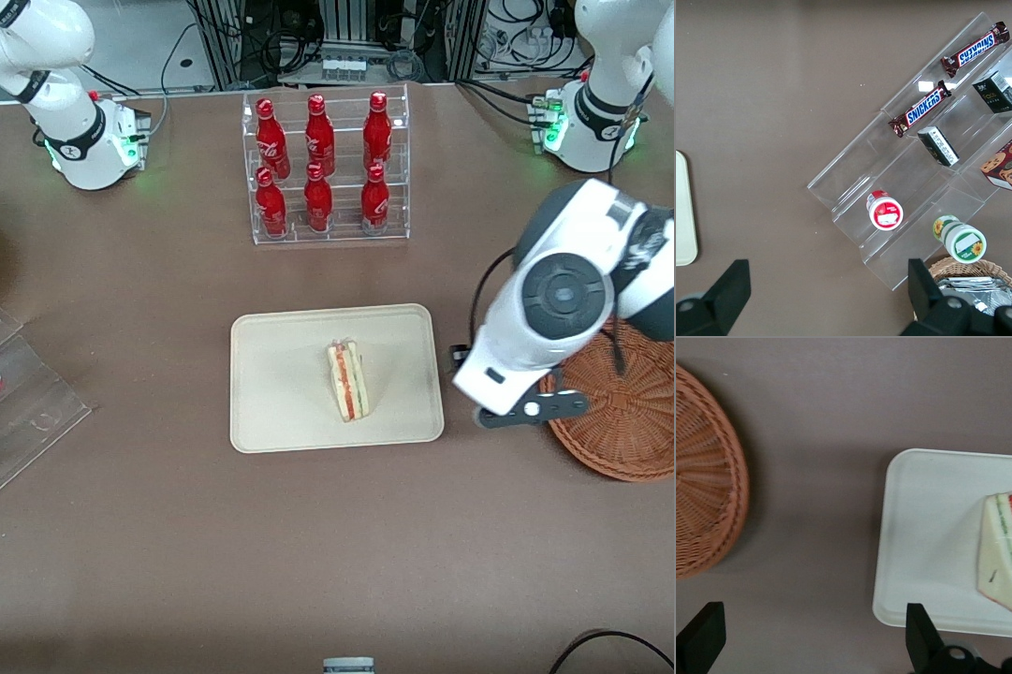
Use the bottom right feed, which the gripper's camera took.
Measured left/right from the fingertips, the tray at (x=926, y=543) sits 0.131 m right.
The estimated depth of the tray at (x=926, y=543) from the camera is 0.424 m.
